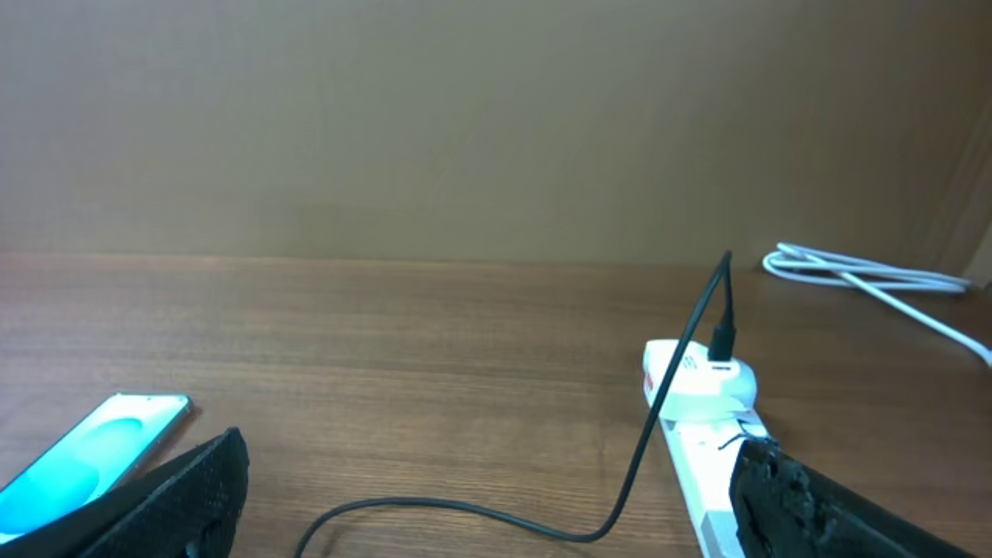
Prompt: what's the forward distance to the phone from the fingertips along the approach axis
Reply in plain English.
Response: Around 0.174m to go.

Prompt: Compared with the jaws, is the phone on the left or the right? Reply in plain English.
Response: That's left.

